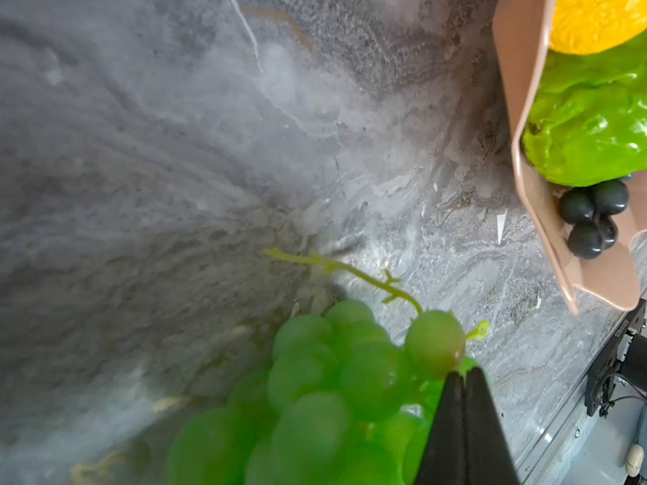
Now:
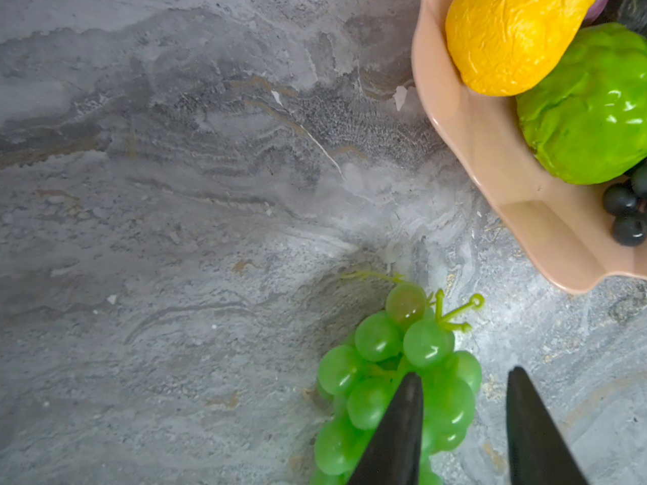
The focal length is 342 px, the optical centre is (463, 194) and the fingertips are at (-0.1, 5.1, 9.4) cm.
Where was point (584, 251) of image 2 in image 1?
[555, 254]
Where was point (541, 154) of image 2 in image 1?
[543, 136]
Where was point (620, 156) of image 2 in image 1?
[624, 167]
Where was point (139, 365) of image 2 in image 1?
out of view
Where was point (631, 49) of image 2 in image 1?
out of view
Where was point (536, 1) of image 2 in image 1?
out of view
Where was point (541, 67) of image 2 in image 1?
[630, 32]
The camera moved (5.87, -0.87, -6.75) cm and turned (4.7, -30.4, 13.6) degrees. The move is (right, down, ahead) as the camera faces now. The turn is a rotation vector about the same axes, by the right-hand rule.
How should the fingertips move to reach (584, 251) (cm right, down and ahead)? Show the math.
Match in image 1: (555, 254)
Lens distortion: small
Without the rotation = (555, 254) rotated by (-4.7, 30.4, -13.6) degrees = (838, 253)
Shift in x = 838 - 584 = 254 px
Pixels from centre = 838 - 463 = 375 px
Depth = (focal length * move right - pixels from centre * move ahead) / shift = (342 * 5.87 - 375 * (-6.75)) / 254 = (2007.54 - (-2531.25)) / 254 = 4538.79 / 254 = 17.9 cm
Right of the camera: about 6.3 cm
Down from the camera: about 2.8 cm
Offset = (right, down, depth) - fingertips = (6.3, 2.8, 17.9) - (-0.1, 5.1, 9.4) = (6.4, -2.3, 8.5) cm
Between the fingers? no
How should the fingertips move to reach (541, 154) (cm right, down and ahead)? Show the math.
Match in image 1: (543, 136)
Lens distortion: small
Without the rotation = (543, 136) rotated by (-4.7, 30.4, -13.6) degrees = (762, 103)
Shift in x = 762 - 541 = 221 px
Pixels from centre = 762 - 463 = 299 px
Depth = (focal length * move right - pixels from centre * move ahead) / shift = (342 * 5.87 - 299 * (-6.75)) / 221 = (2007.54 - (-2018.25)) / 221 = 4025.79 / 221 = 18.2 cm
Right of the camera = (x - centre x) * depth / focal length = (541 - 463) * 18.2 / 342 = 4.2 cm
Down from the camera = (y - centre y) * depth / focal length = (154 - 194) * 18.2 / 342 = -2.1 cm
Offset = (right, down, depth) - fingertips = (4.2, -2.1, 18.2) - (-0.1, 5.1, 9.4) = (4.3, -7.2, 8.8) cm
Between the fingers? no
